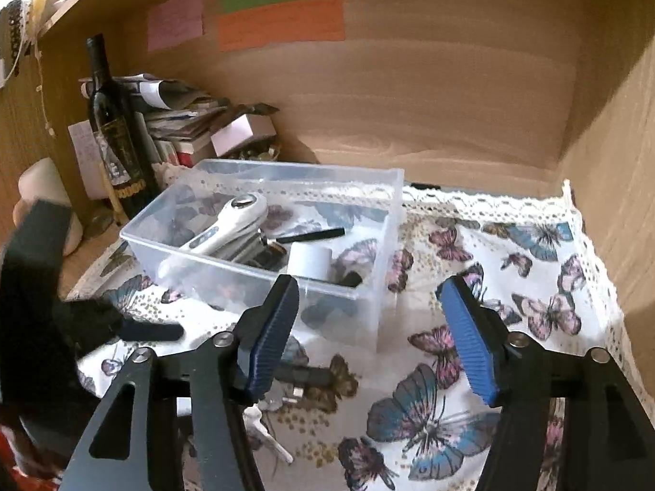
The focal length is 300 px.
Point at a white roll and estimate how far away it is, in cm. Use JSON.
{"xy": [310, 261], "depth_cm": 24.6}
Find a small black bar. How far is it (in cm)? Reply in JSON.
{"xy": [307, 376], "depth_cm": 19.6}
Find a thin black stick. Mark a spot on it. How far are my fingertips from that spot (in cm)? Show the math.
Where the fingertips would meet: at (371, 291), depth ~ 12.9 cm
Thin black stick: at (312, 235), depth ~ 32.1 cm
Ahead = object depth - fingertip depth = 32.1 - 12.9 = 19.2 cm
Right of the fingertips ~ -6.3 cm
Down from the fingertips ~ -0.9 cm
Straight-line distance = sqrt(ahead**2 + right**2 + down**2) = sqrt(19.2**2 + (-6.3)**2 + (-0.9)**2) = 20.2 cm
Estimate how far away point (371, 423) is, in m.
0.166
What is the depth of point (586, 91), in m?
0.273
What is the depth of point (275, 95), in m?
0.409
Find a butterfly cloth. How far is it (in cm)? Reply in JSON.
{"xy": [535, 276], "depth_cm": 26.9}
